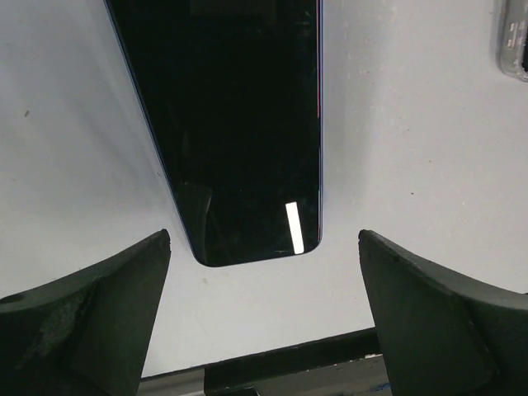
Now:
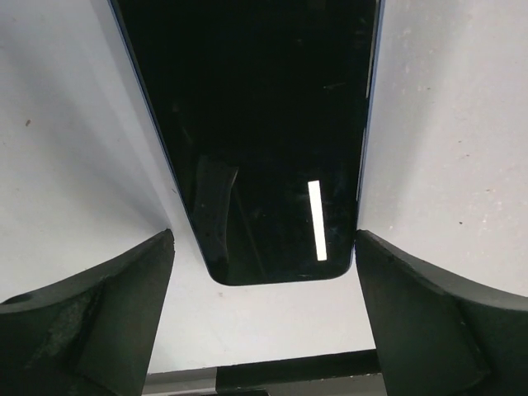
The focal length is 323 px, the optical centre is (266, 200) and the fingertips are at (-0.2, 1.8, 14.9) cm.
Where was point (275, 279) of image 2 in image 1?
[253, 257]
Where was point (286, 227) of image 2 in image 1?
[261, 202]
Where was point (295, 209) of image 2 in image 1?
[267, 185]
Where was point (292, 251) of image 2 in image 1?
[267, 225]
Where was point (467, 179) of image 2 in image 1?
[411, 151]
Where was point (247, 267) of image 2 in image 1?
[228, 246]
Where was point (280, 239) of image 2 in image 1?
[256, 215]
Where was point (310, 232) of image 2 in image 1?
[282, 206]
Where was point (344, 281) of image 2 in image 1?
[317, 255]
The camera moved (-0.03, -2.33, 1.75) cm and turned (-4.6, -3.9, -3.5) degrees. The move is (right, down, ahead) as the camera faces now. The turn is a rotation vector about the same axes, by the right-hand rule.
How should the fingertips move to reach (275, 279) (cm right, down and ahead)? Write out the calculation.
Match in image 1: (253, 257)
Lens distortion: small
Without the rotation = (253, 257) rotated by (4.6, 3.9, 3.5) degrees = (272, 230)
Parallax in y = 230 - 279 = -49 px
Pixels from centre = 230 - 200 = 30 px
Depth = (focal length · move down - pixels from centre · move ahead) / parallax = (323 · (-2.33) - 30 · 1.75) / (-49) = (-752.59 - 52.5) / (-49) = -805.09 / (-49) = 16.4 cm
Right of the camera = (x - centre x) · depth / focal length = (275 - 266) · 16.4 / 323 = 0.5 cm
Down from the camera = (y - centre y) · depth / focal length = (279 - 200) · 16.4 / 323 = 4.0 cm
From the fingertips = (right, down, depth) - fingertips = (0.5, 4.0, 16.4) - (-0.2, 1.8, 14.9) = (0.7, 2.2, 1.5) cm
If I closed now, would that point be between the fingertips? no
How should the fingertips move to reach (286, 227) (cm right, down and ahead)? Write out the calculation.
Match in image 1: (261, 202)
Lens distortion: small
Without the rotation = (261, 202) rotated by (4.6, 3.9, 3.5) degrees = (284, 176)
Parallax in y = 176 - 227 = -51 px
Pixels from centre = 176 - 200 = -24 px
Depth = (focal length · move down - pixels from centre · move ahead) / parallax = (323 · (-2.33) - (-24) · 1.75) / (-51) = (-752.59 - (-42)) / (-51) = -710.59 / (-51) = 13.9 cm
Right of the camera = (x - centre x) · depth / focal length = (286 - 266) · 13.9 / 323 = 0.9 cm
Down from the camera = (y - centre y) · depth / focal length = (227 - 200) · 13.9 / 323 = 1.2 cm
From the fingertips = (right, down, depth) - fingertips = (0.9, 1.2, 13.9) - (-0.2, 1.8, 14.9) = (1.1, -0.6, -1.0) cm
If I closed now, would that point be between the fingertips? maybe
